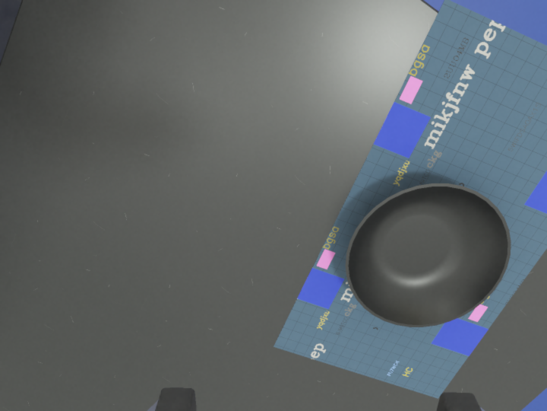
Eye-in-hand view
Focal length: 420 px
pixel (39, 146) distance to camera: 41 centimetres
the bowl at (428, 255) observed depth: 45 centimetres
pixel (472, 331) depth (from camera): 49 centimetres
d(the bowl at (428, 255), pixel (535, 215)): 11 centimetres
